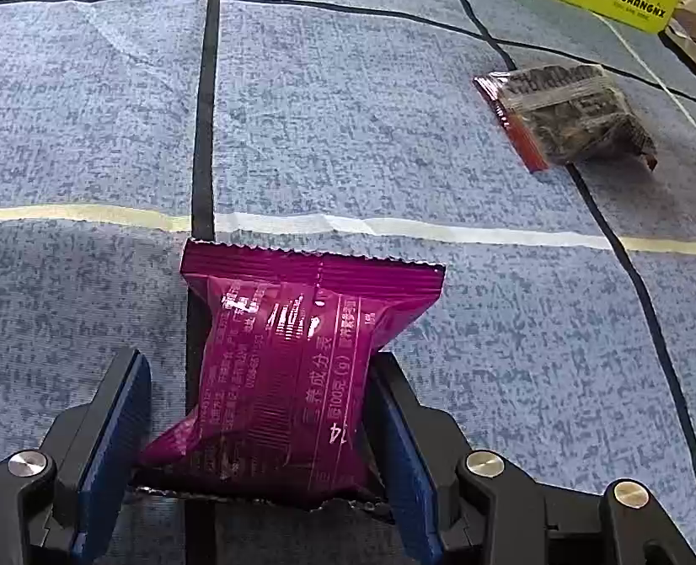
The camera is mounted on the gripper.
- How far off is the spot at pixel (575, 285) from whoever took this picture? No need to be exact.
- That's 17 centimetres.
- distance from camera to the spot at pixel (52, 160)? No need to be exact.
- The spot at pixel (52, 160) sits about 15 centimetres away.
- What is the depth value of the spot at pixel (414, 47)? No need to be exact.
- Somewhere near 25 centimetres.
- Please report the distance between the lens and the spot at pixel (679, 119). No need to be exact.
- About 30 centimetres from the camera.
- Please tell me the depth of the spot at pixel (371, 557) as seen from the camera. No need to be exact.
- About 11 centimetres from the camera.
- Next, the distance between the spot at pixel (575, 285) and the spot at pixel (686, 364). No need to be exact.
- Close to 6 centimetres.
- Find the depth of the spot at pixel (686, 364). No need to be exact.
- 17 centimetres.
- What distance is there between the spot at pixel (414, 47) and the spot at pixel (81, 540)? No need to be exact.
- Best guess: 25 centimetres.
